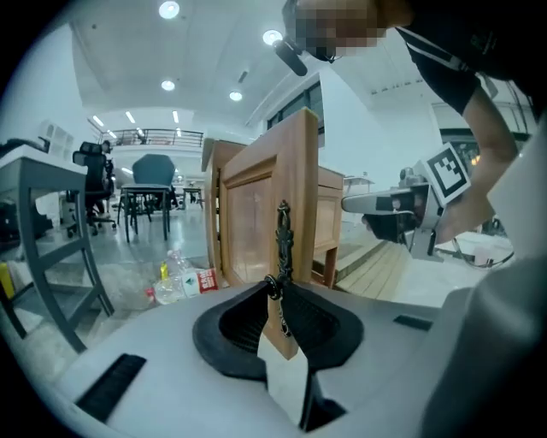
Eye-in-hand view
(1) please estimate depth for the point at (378,242)
a) 1.26 meters
b) 4.73 meters
c) 1.96 meters
d) 3.04 meters
Solution: a
(2) Estimate the camera's range to the point at (287,103).
a) 6.82 meters
b) 4.24 meters
Solution: b
(3) Quick one: how much further out is the point at (237,114) than the point at (166,136)?
a) 8.77 meters
b) 2.31 meters
c) 4.50 meters
d) 1.19 meters
Solution: d
(4) What distance separates the point at (331,231) from the camera?
a) 2.53 meters
b) 5.33 meters
c) 1.20 meters
d) 0.57 meters
Solution: d
(5) Work out which of the point at (183,143) and the point at (370,114) is closer to the camera.
a) the point at (370,114)
b) the point at (183,143)
Solution: a
(6) Estimate, in the real 3D scene, the distance from the point at (331,231) to the point at (183,143).
a) 27.16 meters
b) 13.65 meters
c) 6.85 meters
Solution: c
